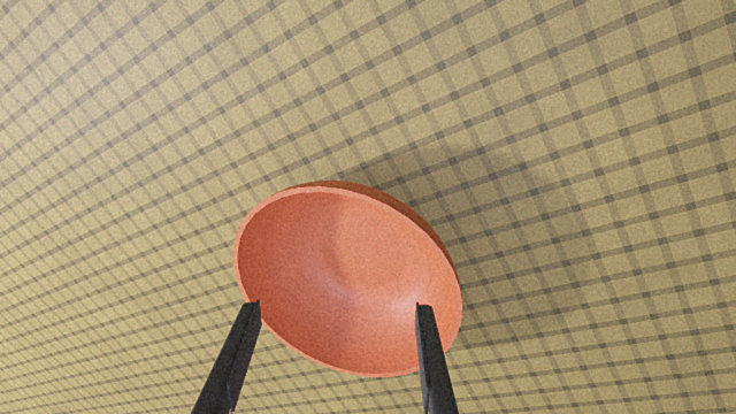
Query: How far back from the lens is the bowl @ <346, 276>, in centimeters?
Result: 31.0 centimeters
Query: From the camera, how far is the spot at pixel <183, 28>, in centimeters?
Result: 25.8 centimeters
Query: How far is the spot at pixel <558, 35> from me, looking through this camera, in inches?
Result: 8.2 inches
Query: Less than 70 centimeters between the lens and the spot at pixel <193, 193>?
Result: yes
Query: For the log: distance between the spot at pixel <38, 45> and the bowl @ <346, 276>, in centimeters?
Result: 23.3 centimeters
